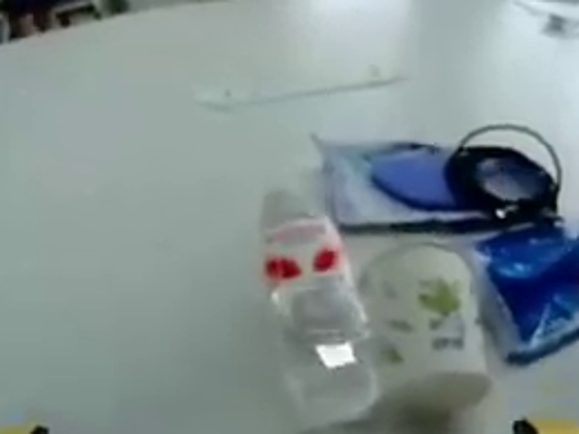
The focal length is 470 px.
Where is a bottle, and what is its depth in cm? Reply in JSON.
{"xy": [332, 381], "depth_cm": 23.2}
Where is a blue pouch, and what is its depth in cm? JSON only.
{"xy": [548, 277], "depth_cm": 29.6}
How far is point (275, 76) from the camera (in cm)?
62.3
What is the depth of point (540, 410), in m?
0.238
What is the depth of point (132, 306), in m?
0.309
